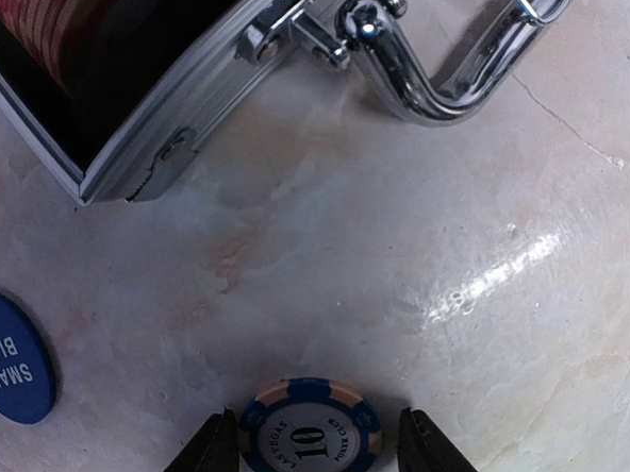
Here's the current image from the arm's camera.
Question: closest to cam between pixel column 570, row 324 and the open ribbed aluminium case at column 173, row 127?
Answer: open ribbed aluminium case at column 173, row 127

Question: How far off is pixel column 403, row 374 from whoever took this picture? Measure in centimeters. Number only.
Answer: 9.3

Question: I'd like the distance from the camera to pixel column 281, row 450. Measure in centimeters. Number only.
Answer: 9.2

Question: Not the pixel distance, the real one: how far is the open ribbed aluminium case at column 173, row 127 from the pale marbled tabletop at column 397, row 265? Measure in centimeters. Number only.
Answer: 5.9

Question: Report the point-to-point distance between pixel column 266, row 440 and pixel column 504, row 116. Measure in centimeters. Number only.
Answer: 10.7

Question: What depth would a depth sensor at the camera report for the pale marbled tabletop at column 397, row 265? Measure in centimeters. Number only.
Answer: 8.9

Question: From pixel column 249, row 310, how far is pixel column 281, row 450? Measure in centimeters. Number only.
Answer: 4.1

